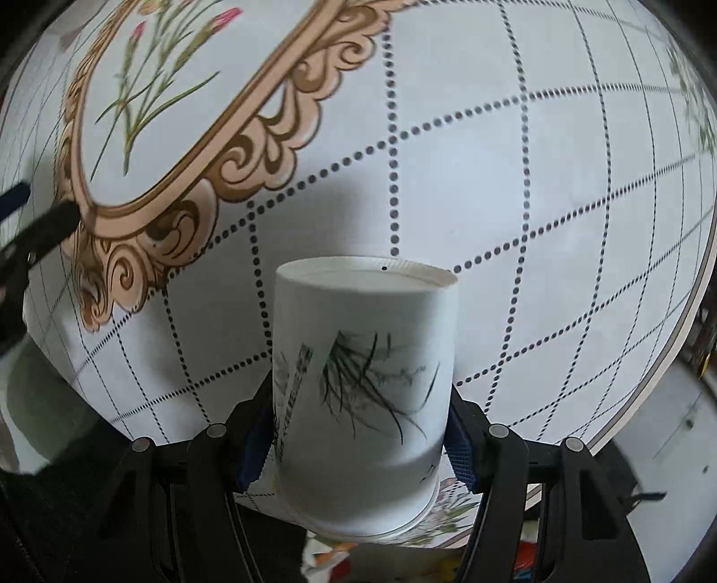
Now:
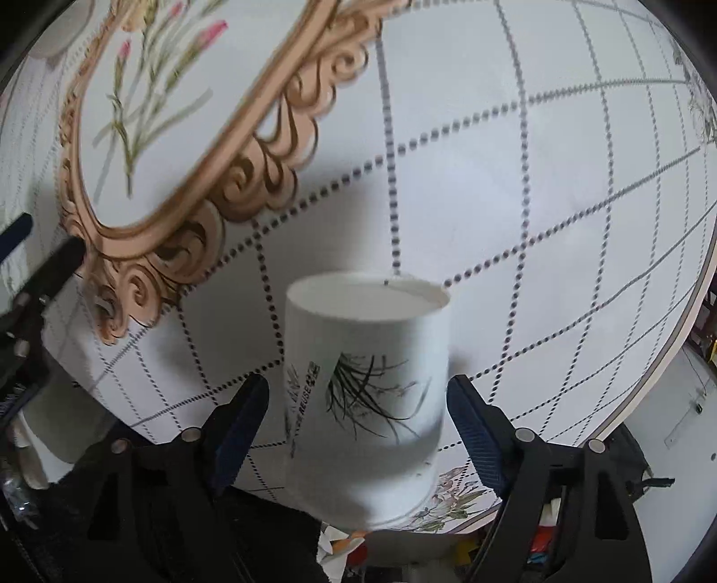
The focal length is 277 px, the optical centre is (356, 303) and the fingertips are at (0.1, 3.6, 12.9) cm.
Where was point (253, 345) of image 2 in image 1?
[239, 335]
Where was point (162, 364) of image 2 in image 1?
[144, 354]
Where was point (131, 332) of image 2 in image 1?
[114, 318]
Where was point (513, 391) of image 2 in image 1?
[511, 394]
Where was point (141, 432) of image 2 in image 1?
[120, 428]
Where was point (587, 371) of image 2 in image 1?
[586, 375]
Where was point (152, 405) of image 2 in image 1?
[131, 399]
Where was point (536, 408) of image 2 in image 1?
[533, 414]
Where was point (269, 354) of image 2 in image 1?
[255, 345]
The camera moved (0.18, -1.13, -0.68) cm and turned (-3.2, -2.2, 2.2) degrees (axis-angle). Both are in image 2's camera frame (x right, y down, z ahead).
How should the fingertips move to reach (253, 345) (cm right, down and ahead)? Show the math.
In image 1: (239, 335)
Lens distortion: small
With the camera's turn undone = (239, 335) rotated by (3.2, 2.2, -2.2) degrees = (253, 323)
Disparity in y = 323 − 345 = -22 px
Pixels from centre = 323 − 303 = 20 px
Depth = (focal length × move down − pixels from centre × move ahead) ÷ disparity = (277 × (-1.13) − 20 × (-0.68)) ÷ (-22) = (-313.01 − (-13.6)) ÷ (-22) = -299.41 ÷ (-22) = 13.6 cm
Right of the camera ≈ -5.4 cm
Down from the camera ≈ 2.1 cm
From the fingertips = (right, down, depth) − fingertips = (-5.4, 2.1, 13.6) − (0.1, 3.6, 12.9) = (-5.5, -1.5, 0.7) cm
Would the fingertips close on that exact spot? no
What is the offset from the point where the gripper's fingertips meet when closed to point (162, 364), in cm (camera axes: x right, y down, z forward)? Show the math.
In image 1: (144, 354)
Lens distortion: large, but it mostly cancels out here
With the camera's turn undone = (144, 354) rotated by (3.2, 2.2, -2.2) degrees = (164, 345)
Disparity in y = 345 − 364 = -19 px
Pixels from centre = 345 − 303 = 42 px
Depth = (focal length × move down − pixels from centre × move ahead) ÷ disparity = (277 × (-1.13) − 42 × (-0.68)) ÷ (-19) = (-313.01 − (-28.56)) ÷ (-19) = -284.45 ÷ (-19) = 15.0 cm
Right of the camera ≈ -13.1 cm
Down from the camera ≈ 4.1 cm
From the fingertips = (right, down, depth) − fingertips = (-13.1, 4.1, 15.0) − (0.1, 3.6, 12.9) = (-13.2, 0.5, 2.1) cm
Would the fingertips close on that exact spot? no
